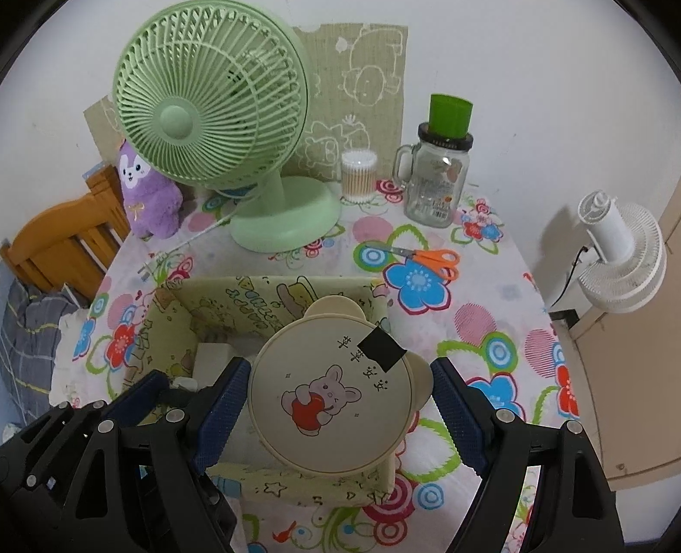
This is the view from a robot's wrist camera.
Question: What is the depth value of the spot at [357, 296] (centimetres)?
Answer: 20.6 cm

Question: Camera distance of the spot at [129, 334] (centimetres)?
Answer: 27.8 cm

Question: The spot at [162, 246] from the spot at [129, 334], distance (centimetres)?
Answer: 17.1 cm

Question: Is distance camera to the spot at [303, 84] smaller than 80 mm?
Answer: No

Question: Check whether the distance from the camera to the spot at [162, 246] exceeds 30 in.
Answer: No

